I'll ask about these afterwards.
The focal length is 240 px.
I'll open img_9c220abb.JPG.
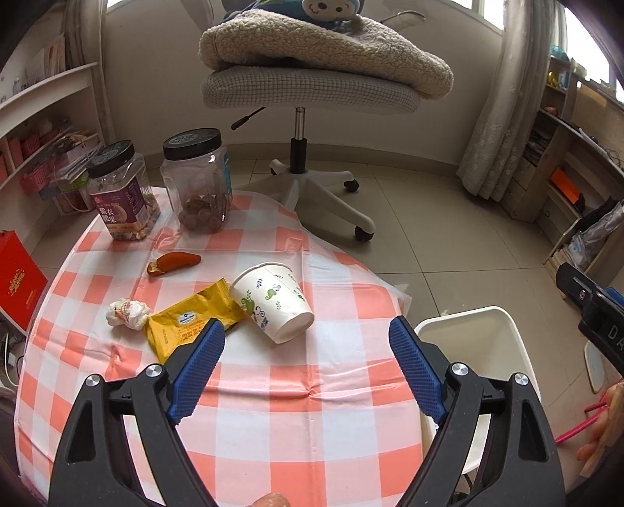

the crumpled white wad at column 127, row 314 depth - 23.6 cm
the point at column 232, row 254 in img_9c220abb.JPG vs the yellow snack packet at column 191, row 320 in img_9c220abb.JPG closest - the yellow snack packet at column 191, row 320 in img_9c220abb.JPG
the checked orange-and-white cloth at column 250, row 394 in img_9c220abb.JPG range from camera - 22.2 cm
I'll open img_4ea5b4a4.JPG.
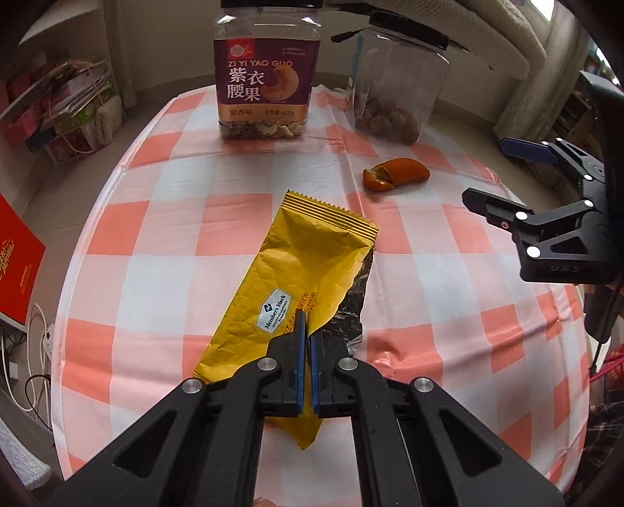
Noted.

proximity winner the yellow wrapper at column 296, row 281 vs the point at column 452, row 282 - the yellow wrapper at column 296, row 281
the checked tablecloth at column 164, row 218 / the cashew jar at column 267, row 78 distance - 15.1 cm
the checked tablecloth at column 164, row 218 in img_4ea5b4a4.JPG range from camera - 16.9 cm
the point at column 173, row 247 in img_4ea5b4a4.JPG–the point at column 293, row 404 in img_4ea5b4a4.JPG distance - 14.4 cm
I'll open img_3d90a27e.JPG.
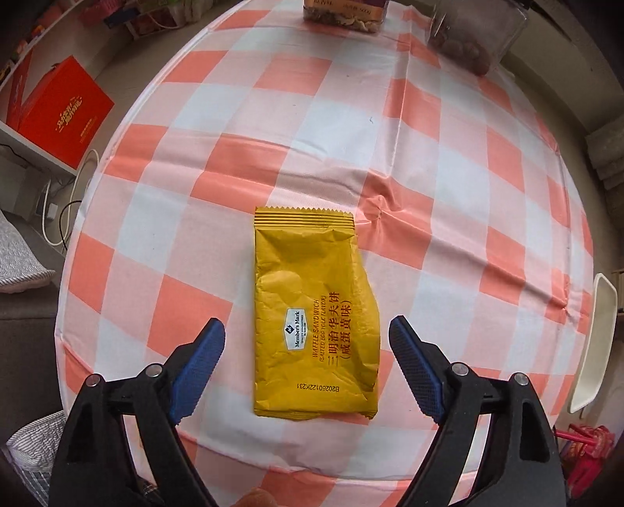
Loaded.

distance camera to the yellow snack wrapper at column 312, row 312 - 13.2 cm
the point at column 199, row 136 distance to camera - 15.7 cm
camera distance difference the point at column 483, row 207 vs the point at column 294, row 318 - 2.2 cm
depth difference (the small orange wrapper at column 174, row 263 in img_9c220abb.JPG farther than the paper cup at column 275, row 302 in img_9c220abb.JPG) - 7.2 cm
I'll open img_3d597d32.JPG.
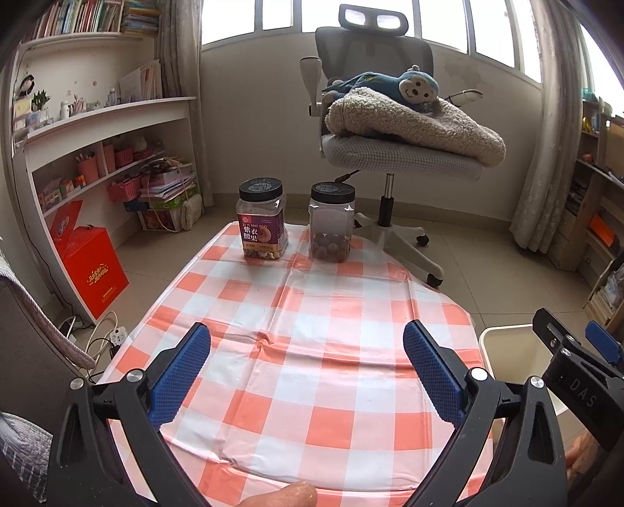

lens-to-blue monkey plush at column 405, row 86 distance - 47.7 cm
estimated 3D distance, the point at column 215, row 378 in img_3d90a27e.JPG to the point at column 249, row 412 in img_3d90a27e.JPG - 3.3 cm
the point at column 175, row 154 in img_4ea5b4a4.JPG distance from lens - 20.9 cm
